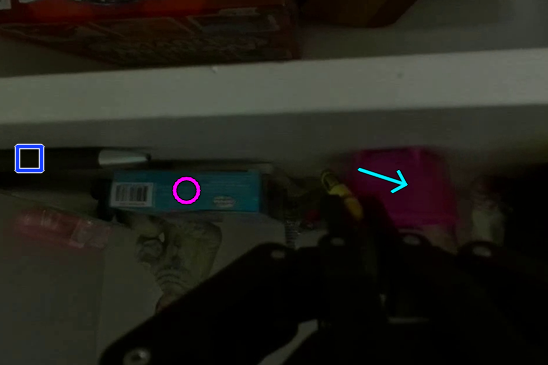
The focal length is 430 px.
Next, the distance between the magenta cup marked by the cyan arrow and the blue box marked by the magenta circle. Around 11.5 cm.
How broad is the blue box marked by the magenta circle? Around 2.2 cm.
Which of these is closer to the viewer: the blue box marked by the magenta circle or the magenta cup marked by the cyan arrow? The magenta cup.
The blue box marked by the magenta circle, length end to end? Around 8.7 cm.
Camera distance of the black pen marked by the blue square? Around 22.2 cm.
